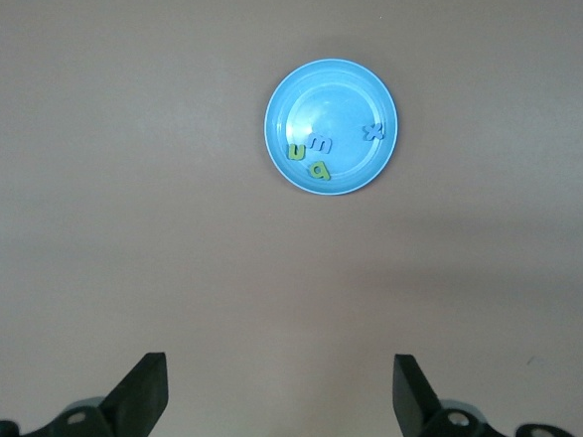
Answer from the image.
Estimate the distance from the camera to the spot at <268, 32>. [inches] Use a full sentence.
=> Relative to the camera, the spot at <268, 32> sits at a depth of 23.3 in.
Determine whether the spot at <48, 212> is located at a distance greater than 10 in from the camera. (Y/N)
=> Y
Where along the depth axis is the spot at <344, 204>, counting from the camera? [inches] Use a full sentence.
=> From the look of it, the spot at <344, 204> is 24.2 in from the camera.
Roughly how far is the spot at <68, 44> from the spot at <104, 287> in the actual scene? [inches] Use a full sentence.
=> From the spot at <68, 44> to the spot at <104, 287> it is 15.9 in.
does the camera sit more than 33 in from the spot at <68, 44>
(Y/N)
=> N
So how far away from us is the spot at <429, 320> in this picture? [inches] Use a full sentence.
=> The z-distance from the camera to the spot at <429, 320> is 24.6 in.
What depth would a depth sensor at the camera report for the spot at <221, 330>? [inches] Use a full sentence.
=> Along the camera's viewing axis, the spot at <221, 330> is 26.3 in out.
